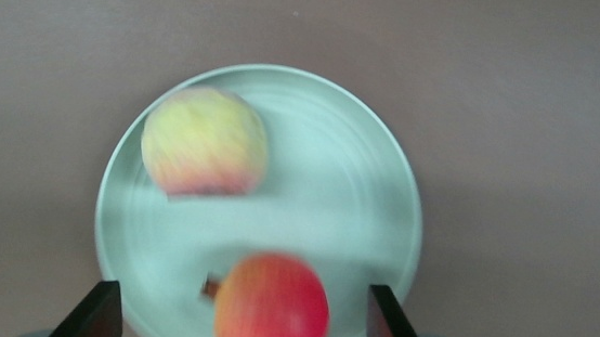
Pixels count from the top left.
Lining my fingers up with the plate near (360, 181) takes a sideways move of 3.0 inches to the right.
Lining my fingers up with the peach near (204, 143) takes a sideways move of 1.2 inches to the left.
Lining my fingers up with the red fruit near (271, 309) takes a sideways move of 0.4 inches to the right.
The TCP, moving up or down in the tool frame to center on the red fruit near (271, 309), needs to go 2.0 inches down.
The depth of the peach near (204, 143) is 9.6 inches.
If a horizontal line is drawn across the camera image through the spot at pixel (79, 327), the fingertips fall above it.
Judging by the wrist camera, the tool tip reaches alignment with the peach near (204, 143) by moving up.
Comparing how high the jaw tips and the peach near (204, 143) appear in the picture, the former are lower.
